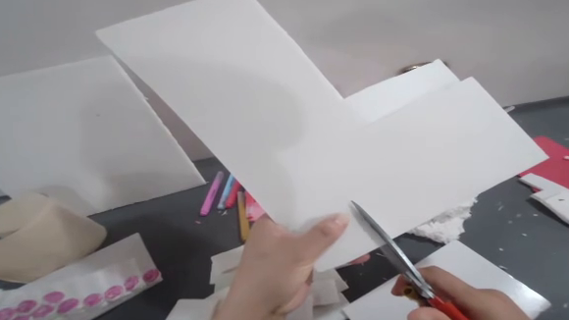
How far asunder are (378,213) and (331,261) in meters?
0.061

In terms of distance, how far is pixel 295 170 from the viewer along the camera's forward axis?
0.259m

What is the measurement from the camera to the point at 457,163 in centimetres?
25.3

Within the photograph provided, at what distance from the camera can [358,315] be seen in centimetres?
32.4

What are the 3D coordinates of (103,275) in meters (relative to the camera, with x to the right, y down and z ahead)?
(-0.236, 0.203, 0.443)

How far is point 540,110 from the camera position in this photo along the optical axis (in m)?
0.548

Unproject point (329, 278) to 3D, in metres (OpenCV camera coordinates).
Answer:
(0.055, 0.186, 0.369)

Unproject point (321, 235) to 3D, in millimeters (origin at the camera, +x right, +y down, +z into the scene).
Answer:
(28, 74, 229)

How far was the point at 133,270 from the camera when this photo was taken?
0.449 m

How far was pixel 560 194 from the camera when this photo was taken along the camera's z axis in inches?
14.87

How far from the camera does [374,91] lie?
277 millimetres

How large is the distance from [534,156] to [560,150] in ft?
0.970

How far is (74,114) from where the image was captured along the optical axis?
0.494 metres

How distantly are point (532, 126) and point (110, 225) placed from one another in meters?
0.759

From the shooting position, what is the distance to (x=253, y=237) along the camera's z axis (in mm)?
249
